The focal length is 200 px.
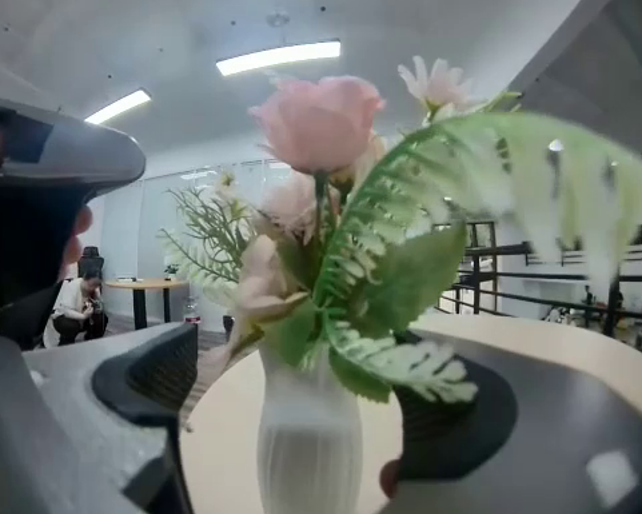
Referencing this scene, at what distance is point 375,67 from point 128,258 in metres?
4.886

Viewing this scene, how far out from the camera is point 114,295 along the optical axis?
8.409 ft

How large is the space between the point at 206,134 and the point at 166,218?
150.0 cm

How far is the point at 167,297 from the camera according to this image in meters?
2.229

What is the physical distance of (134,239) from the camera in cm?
249.5

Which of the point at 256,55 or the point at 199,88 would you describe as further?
the point at 199,88

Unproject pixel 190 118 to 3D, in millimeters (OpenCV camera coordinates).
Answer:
(-2073, -2221, 2340)

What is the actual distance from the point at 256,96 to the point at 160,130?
1.898 m

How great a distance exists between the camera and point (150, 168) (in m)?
2.476

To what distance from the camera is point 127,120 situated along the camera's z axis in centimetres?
199.3

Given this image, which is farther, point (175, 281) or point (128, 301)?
point (128, 301)

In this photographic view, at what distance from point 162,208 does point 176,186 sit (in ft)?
1.450

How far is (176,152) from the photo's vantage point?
2.472 meters

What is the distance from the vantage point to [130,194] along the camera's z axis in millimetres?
2482

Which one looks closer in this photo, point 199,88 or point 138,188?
point 199,88

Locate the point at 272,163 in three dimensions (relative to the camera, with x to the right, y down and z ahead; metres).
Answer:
(-0.651, -1.300, 2.544)

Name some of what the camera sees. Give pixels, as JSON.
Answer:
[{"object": "small white ribbed vase", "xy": [310, 465]}, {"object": "fern frond", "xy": [489, 162]}]

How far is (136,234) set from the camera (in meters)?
2.494
